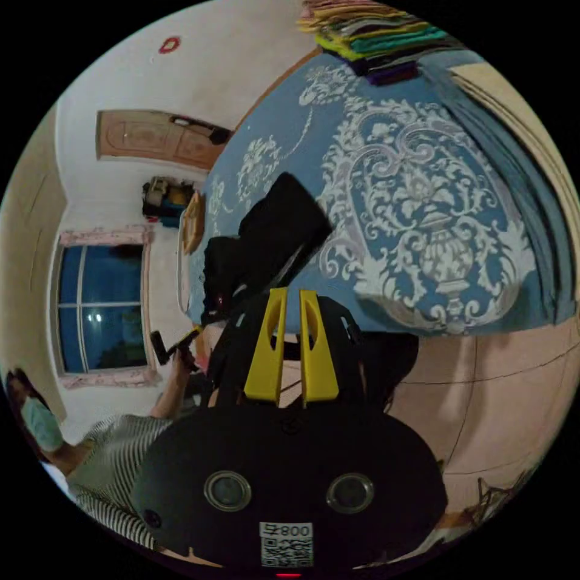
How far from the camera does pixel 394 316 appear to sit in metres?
0.187

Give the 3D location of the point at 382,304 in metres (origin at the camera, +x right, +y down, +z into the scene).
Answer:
(0.117, 0.018, 0.197)

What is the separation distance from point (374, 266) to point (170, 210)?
2.918 m

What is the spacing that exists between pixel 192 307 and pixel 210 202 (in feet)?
2.019

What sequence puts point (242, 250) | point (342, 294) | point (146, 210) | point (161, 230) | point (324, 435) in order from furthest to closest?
1. point (161, 230)
2. point (146, 210)
3. point (242, 250)
4. point (342, 294)
5. point (324, 435)

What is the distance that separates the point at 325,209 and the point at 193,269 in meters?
0.942

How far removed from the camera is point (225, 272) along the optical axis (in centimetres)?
52.4

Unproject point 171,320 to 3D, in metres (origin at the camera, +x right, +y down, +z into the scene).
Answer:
(-1.980, 0.497, 2.401)

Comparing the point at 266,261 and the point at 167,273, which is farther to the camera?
the point at 167,273

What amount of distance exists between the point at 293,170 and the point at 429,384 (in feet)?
3.160

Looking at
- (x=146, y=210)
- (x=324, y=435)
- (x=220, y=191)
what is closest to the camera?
(x=324, y=435)

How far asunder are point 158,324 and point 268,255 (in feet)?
9.517

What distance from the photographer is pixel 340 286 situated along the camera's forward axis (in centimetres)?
24.5

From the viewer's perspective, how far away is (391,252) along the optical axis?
189 millimetres

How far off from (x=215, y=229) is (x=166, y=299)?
8.154ft

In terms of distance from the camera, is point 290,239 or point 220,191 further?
point 220,191

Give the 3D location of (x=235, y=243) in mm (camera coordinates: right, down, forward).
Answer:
(-162, -139, 482)

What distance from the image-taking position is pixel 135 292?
2107 millimetres

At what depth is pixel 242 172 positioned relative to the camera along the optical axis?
49.7 cm

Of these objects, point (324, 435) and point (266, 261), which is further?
point (266, 261)

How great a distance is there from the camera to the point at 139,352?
6.733 feet

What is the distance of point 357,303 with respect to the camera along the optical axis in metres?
0.222

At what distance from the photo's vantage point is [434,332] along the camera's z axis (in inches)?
6.07
